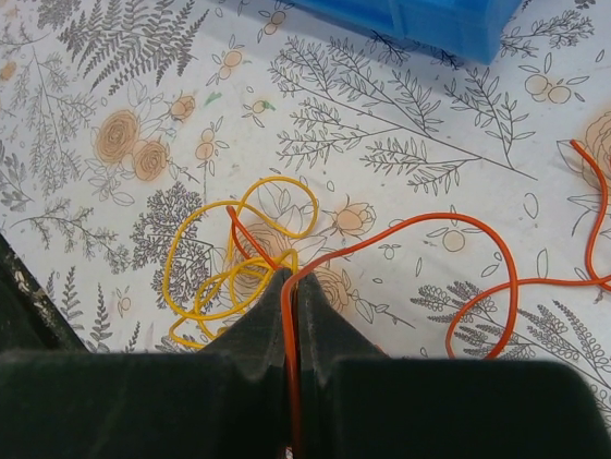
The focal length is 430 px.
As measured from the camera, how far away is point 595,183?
0.167 metres

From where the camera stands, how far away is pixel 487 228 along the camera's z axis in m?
0.180

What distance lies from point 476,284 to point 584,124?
78mm

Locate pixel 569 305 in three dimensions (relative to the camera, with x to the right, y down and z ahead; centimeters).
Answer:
(10.0, 2.9, 16.2)

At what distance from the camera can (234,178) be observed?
0.787ft

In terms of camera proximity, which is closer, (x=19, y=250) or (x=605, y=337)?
(x=605, y=337)

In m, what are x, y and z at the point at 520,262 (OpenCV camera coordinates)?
(0.086, 0.013, 0.172)

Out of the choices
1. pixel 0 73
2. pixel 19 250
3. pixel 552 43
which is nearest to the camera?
pixel 552 43

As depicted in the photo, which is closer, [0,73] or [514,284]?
[514,284]

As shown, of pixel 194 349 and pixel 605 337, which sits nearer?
pixel 605 337

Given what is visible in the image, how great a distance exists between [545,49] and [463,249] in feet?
0.313

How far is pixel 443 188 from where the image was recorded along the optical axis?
0.627 feet

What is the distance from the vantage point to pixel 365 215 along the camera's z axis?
0.203 m

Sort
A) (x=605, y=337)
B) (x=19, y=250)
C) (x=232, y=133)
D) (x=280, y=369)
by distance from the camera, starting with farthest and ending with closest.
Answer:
(x=19, y=250), (x=232, y=133), (x=605, y=337), (x=280, y=369)

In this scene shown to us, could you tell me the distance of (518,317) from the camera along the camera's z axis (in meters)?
0.167

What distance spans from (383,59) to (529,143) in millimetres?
84

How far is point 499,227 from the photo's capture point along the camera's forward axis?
178mm

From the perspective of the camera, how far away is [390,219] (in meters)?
0.198

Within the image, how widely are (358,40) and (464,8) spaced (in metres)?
0.088

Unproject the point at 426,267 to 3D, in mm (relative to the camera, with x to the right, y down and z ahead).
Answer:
(52, 17, 186)

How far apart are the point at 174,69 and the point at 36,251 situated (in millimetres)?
161

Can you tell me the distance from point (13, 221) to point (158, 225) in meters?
0.145

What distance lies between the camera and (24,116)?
13.54 inches
